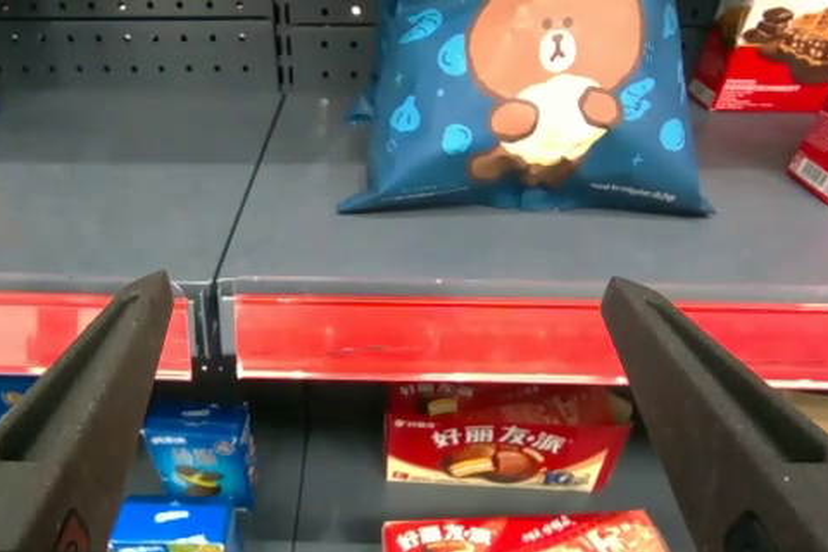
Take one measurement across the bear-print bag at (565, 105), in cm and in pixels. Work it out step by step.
True size: about 17.1 cm
Edges: (371, 104), (686, 107)
Apparent size = sqrt((686 - 371)^2 + (107 - 104)^2) = 315 px
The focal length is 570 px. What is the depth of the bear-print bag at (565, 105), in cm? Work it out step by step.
Depth = focal length * true size / apparent size = 570 * 17.1 / 315 = 30.9 cm
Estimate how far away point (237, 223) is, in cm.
32.6
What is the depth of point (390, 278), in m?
0.282
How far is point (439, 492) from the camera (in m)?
0.671
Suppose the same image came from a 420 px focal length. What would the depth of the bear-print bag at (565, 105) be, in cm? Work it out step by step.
Depth = focal length * true size / apparent size = 420 * 17.1 / 315 = 22.8 cm
